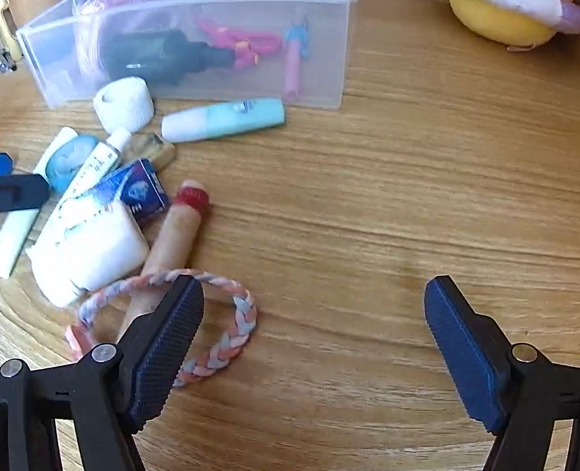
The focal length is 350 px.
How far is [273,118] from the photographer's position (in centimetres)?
19.0

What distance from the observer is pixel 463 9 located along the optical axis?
0.236 m

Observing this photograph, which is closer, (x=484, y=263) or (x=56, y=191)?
(x=484, y=263)

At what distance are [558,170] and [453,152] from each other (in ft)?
0.233

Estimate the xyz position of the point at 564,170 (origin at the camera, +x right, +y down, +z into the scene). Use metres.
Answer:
(0.164, -0.034, 0.162)

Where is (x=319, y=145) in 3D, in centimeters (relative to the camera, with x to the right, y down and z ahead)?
(1.6, -4.8, 18.7)

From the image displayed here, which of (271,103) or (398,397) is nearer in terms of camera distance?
(398,397)

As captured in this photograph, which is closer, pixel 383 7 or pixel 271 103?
pixel 271 103

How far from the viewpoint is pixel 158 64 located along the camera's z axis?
0.652 ft

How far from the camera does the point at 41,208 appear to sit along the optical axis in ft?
0.567

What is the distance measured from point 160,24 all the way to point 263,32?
0.212 feet

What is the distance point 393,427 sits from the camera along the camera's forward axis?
10.3cm

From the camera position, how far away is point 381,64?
23.7 centimetres

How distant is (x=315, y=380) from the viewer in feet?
0.382

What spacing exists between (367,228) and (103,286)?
0.381ft

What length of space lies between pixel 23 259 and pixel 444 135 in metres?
0.251

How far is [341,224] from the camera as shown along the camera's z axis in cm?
15.5
